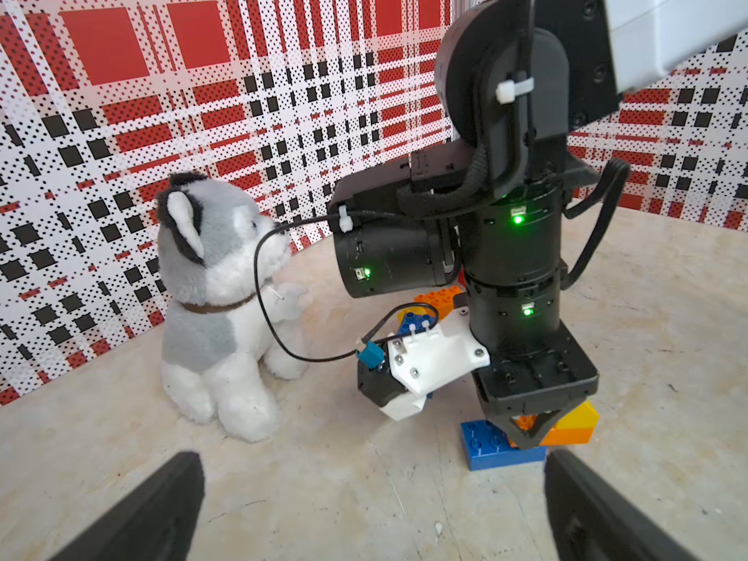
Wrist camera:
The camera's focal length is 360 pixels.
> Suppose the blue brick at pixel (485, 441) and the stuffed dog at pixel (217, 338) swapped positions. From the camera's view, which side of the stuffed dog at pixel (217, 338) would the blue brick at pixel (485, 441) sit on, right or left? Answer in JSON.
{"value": "left"}
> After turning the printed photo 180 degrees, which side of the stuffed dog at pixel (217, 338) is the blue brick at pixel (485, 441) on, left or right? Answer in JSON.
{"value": "left"}
